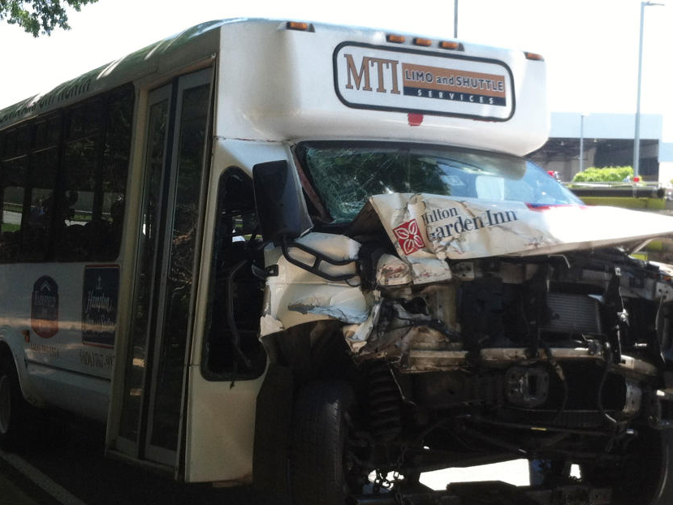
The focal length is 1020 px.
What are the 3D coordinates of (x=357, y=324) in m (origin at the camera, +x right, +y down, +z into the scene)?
(0.10, 0.33, 4.77)

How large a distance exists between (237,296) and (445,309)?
57.2 inches

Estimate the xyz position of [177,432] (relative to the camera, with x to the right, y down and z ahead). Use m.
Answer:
(-0.92, 1.04, 5.90)

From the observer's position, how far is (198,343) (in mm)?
5677

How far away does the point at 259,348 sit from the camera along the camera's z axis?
5691 mm

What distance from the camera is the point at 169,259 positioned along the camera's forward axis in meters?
6.36

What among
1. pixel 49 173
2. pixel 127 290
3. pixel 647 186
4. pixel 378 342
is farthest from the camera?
pixel 647 186

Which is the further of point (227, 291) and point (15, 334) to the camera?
point (15, 334)

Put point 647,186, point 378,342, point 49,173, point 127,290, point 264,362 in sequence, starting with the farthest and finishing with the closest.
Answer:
point 647,186 > point 49,173 > point 127,290 > point 264,362 > point 378,342

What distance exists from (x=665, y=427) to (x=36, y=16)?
13.2 metres

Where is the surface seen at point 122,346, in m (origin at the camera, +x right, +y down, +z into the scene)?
(-1.41, 0.62, 6.73)

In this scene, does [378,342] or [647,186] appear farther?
[647,186]

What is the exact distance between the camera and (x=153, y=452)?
6.21 metres

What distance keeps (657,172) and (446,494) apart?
206ft

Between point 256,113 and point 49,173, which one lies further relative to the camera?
point 49,173

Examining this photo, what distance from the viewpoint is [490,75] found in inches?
272

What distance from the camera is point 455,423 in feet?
16.9

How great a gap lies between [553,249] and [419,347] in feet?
2.51

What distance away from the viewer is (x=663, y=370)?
5.07m

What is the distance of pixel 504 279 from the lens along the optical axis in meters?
4.84

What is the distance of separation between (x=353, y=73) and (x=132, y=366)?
7.72 feet

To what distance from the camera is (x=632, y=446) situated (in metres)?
5.76

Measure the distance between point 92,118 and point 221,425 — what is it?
328 centimetres
